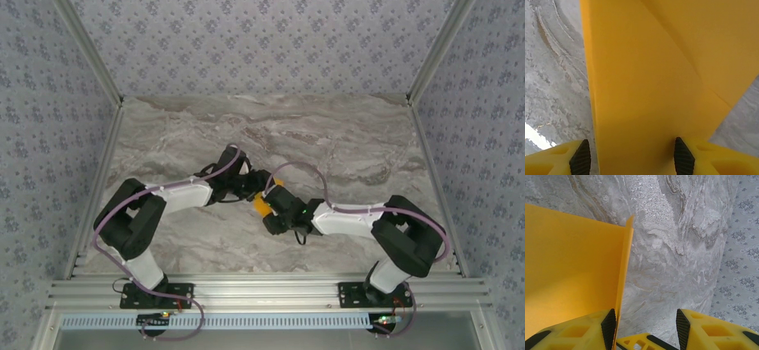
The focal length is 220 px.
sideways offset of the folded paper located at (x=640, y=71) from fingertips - Right by 4 mm
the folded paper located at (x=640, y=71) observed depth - 104 mm
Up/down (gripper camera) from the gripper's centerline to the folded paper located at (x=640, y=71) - Up
